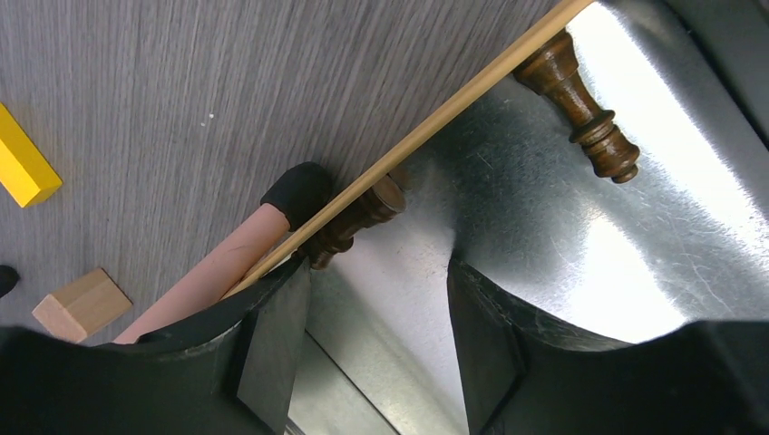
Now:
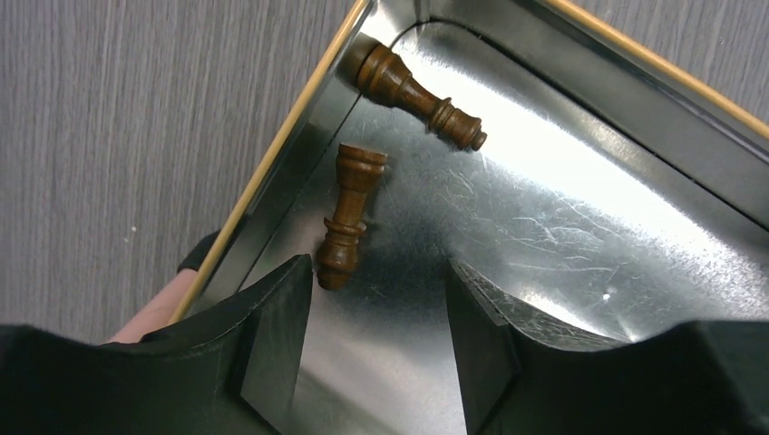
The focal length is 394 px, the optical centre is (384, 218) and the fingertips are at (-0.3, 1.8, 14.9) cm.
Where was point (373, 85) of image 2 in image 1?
[529, 70]
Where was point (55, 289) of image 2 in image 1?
[135, 148]
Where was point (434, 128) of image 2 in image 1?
[578, 144]
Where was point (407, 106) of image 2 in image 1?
[556, 104]
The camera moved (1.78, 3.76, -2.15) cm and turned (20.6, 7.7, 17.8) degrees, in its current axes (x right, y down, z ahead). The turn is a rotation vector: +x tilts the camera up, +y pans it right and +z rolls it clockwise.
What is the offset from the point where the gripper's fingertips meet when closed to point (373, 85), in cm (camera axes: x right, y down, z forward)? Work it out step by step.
Match in image 1: (529, 70)
Lens distortion: small
Corrected for the turn = (529, 70) rotated by (-20.6, -7.7, -17.8) degrees = (438, 193)
Parallax in y = 193 − 85 = 108 px
Pixels from centre = 193 − 218 = -25 px
Depth = (focal length × move down − pixels from centre × move ahead) ÷ parallax = (394 × 3.76 − (-25) × (-2.15)) ÷ 108 = (1481.44 − 53.75) ÷ 108 = 1427.69 ÷ 108 = 13.2 cm
Right of the camera = (x − centre x) × depth ÷ focal length = (373 − 384) × 13.2 ÷ 394 = -0.4 cm
Down from the camera = (y − centre y) × depth ÷ focal length = (85 − 218) × 13.2 ÷ 394 = -4.5 cm
From the fingertips = (right, down, depth) − fingertips = (-0.4, -4.5, 13.2) − (-0.3, 1.8, 14.9) = (-0.1, -6.3, -1.7) cm
Is that point where the fingertips would close? no
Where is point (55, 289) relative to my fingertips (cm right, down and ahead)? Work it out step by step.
Match in image 1: (135, 148)
Lens distortion: small
Corrected for the turn = (135, 148) rotated by (-20.6, -7.7, -17.8) degrees = (54, 391)
Parallax in y = 391 − 289 = 102 px
Pixels from centre = 391 − 218 = 173 px
Depth = (focal length × move down − pixels from centre × move ahead) ÷ parallax = (394 × 3.76 − 173 × (-2.15)) ÷ 102 = (1481.44 − (-371.95)) ÷ 102 = 1853.39 ÷ 102 = 18.2 cm
Right of the camera ≈ -15.4 cm
Down from the camera ≈ 3.3 cm
From the fingertips = (right, down, depth) − fingertips = (-15.4, 3.3, 18.2) − (-0.3, 1.8, 14.9) = (-15.1, 1.5, 3.3) cm
Is that point where the fingertips would close? no
